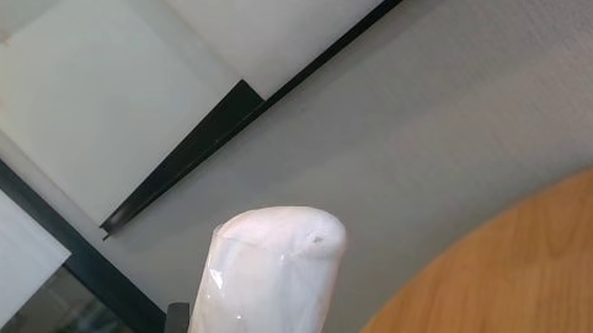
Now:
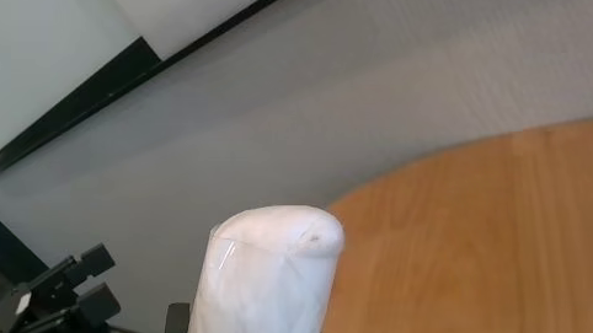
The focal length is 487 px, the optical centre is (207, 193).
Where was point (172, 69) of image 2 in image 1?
[275, 108]
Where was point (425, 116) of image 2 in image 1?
[575, 121]
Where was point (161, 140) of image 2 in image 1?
[271, 182]
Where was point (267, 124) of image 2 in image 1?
[382, 153]
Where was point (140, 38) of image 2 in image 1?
[242, 81]
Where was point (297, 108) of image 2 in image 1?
[414, 132]
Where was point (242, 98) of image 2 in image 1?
[352, 129]
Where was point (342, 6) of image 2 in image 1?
[455, 13]
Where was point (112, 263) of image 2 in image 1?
hidden
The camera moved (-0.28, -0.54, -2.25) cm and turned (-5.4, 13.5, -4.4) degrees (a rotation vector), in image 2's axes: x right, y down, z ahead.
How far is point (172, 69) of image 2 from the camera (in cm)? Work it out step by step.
In image 1: (275, 108)
Lens distortion: small
Corrected for the turn = (275, 108) rotated by (5.4, -13.5, 4.4) degrees = (168, 61)
Parallax in y = 61 - 69 = -8 px, too small to triangulate
Depth ≈ 72.5 cm
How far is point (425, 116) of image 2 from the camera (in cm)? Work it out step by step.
In image 1: (575, 121)
Lens distortion: small
Corrected for the turn = (575, 121) rotated by (5.4, -13.5, 4.4) degrees = (429, 107)
Parallax in y = 107 - 116 = -9 px, too small to triangulate
Depth ≈ 53.4 cm
